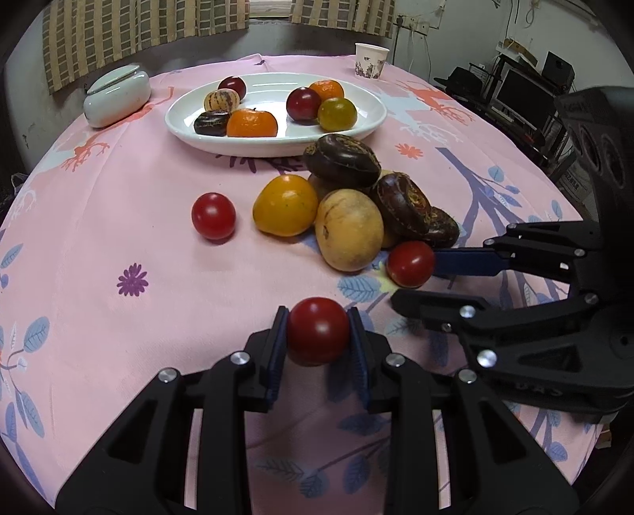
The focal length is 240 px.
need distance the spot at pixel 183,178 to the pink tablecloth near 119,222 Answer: 6.8 centimetres
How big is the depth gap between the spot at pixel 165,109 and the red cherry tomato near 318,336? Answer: 16.8 centimetres
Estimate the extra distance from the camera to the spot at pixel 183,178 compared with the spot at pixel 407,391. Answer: 12.1 centimetres
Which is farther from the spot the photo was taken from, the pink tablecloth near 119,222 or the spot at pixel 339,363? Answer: the pink tablecloth near 119,222
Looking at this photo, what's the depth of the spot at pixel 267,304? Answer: 13.0 centimetres
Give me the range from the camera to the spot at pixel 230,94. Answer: 22.1 centimetres
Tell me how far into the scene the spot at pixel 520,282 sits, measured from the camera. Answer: 15.6 centimetres
